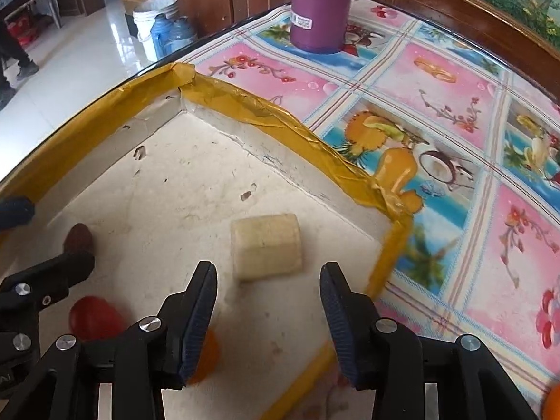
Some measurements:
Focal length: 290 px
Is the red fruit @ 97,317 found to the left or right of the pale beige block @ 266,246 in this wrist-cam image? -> left
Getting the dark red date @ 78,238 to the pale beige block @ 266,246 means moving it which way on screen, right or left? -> right
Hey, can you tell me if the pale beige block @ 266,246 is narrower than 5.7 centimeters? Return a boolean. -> true
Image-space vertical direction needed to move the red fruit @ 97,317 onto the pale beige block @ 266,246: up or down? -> up
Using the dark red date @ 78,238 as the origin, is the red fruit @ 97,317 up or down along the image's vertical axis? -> down
